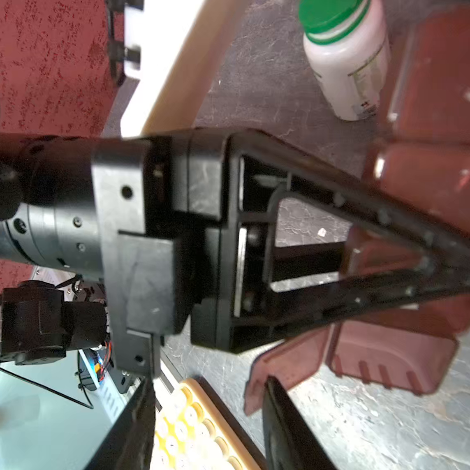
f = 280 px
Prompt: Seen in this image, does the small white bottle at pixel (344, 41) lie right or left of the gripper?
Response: right

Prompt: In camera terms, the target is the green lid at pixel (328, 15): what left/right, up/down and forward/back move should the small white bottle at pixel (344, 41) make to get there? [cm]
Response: left 1.3 cm, up 1.0 cm and back 0.7 cm

